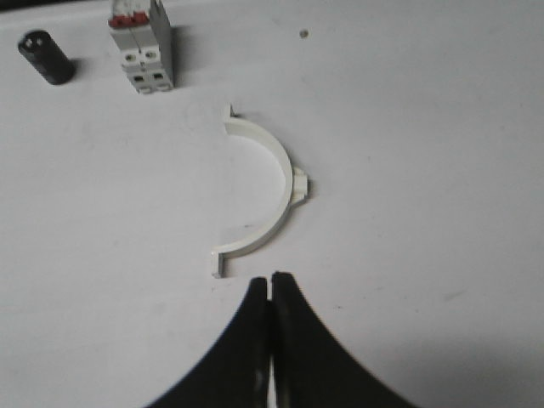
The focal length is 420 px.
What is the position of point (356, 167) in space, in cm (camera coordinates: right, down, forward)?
(7.4, -2.3, 35.4)

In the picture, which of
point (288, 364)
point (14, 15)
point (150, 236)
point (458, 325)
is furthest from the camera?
point (14, 15)

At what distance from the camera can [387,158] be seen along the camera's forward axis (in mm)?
355

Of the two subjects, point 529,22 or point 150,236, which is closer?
point 150,236

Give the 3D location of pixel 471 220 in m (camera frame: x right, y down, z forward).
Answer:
(0.158, 0.021, 0.329)

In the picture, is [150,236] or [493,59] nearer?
[150,236]

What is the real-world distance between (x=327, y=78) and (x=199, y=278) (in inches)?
8.44

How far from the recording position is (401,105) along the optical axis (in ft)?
1.23

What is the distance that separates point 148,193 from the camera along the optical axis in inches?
14.10

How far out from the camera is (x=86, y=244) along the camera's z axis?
1.129ft

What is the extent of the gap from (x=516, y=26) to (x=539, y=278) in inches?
9.46

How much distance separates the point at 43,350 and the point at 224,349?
0.976ft

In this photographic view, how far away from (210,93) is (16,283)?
0.23 meters

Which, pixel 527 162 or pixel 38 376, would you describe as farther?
pixel 527 162

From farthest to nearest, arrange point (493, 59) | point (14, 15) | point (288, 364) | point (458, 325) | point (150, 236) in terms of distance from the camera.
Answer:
point (14, 15) → point (493, 59) → point (150, 236) → point (458, 325) → point (288, 364)

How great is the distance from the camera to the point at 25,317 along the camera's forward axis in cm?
32.4

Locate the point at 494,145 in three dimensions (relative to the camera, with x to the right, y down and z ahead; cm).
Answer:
(18.8, -4.0, 35.2)

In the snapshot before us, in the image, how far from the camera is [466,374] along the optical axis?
0.940ft

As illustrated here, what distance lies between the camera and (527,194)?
1.094ft

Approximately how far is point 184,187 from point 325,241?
0.13 metres

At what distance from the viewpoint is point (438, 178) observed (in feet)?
1.13

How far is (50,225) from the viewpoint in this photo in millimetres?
352

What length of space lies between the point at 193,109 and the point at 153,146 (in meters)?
0.05
